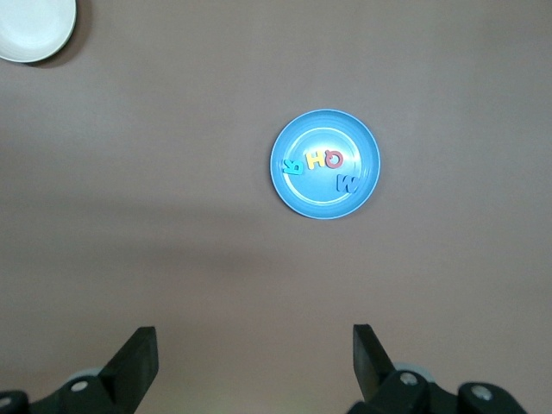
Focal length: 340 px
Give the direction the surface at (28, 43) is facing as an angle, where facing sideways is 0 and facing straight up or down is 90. Roughly 84 deg.
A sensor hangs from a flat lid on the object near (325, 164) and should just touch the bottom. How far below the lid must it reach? Roughly 0.017 metres.
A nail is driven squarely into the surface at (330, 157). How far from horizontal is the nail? Roughly 88 deg.
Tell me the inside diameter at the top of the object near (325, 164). Roughly 0.186 metres.
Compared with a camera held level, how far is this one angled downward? Roughly 83 deg.
